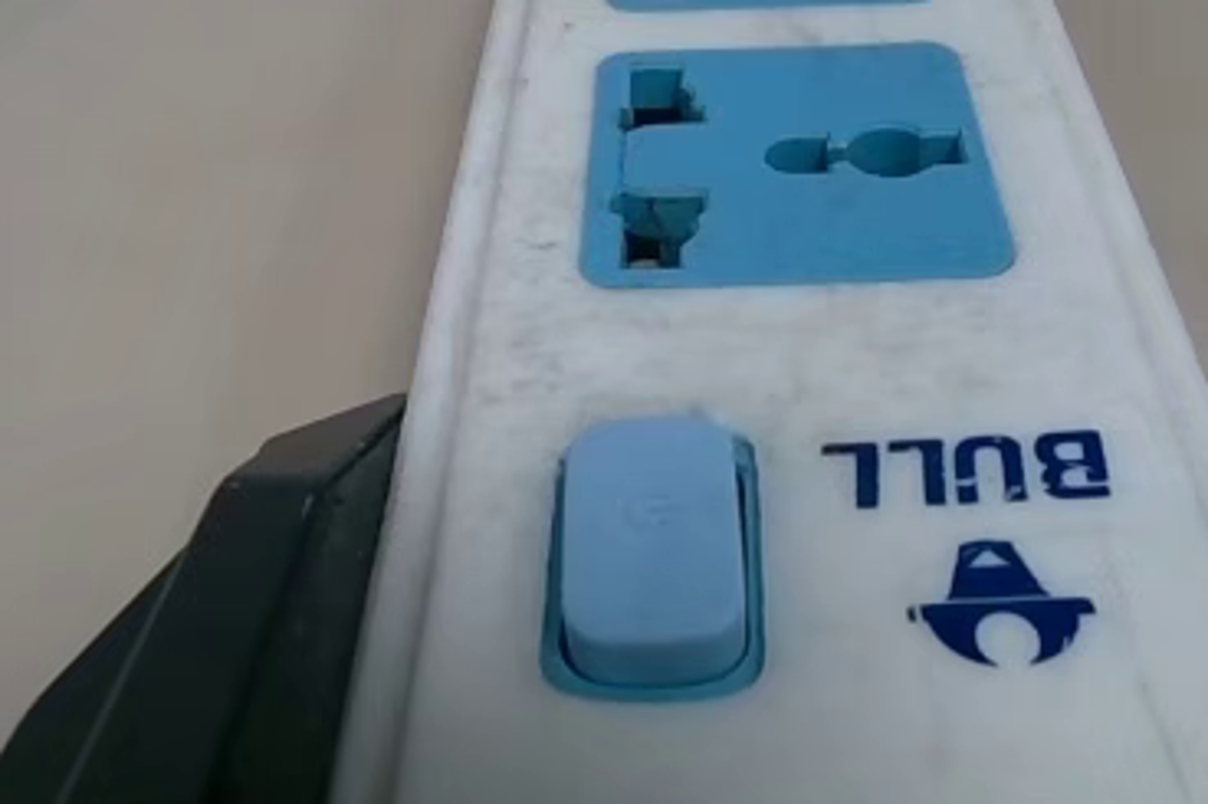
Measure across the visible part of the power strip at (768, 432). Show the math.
True size ~ 5.9 cm
Edges: (372, 588), (1160, 279)
Size in the image = sqrt((1160 - 372)**2 + (588 - 279)**2) = 846 px
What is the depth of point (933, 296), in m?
0.093
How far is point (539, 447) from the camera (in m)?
0.084
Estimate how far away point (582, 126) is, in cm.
11.2
